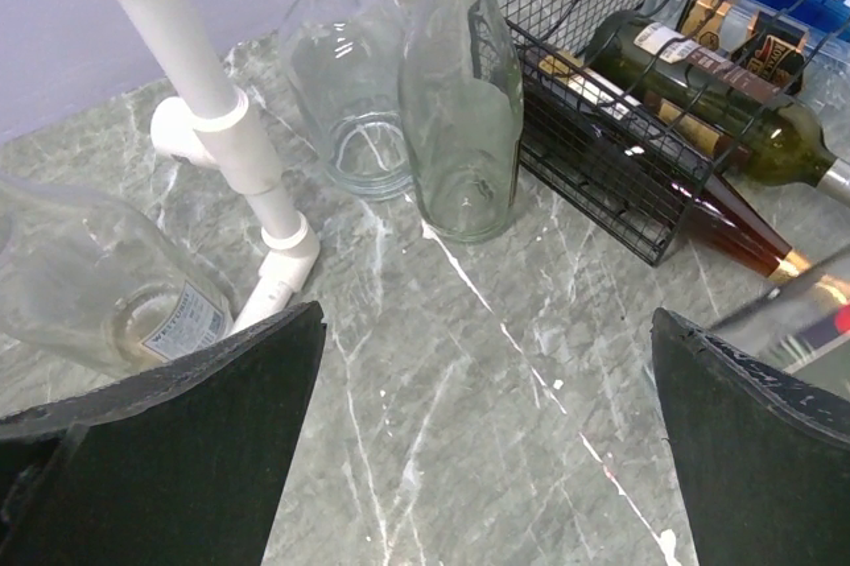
Q1. On the image's horizontal axis, does the white pipe stand at [205, 129] fall left or right of the green bottle?
A1. Left

Q2. The green bottle is the target. Does the white pipe stand at [205, 129] need to go farther from the camera or closer to it to reach it? Answer with one word.
A2. Farther

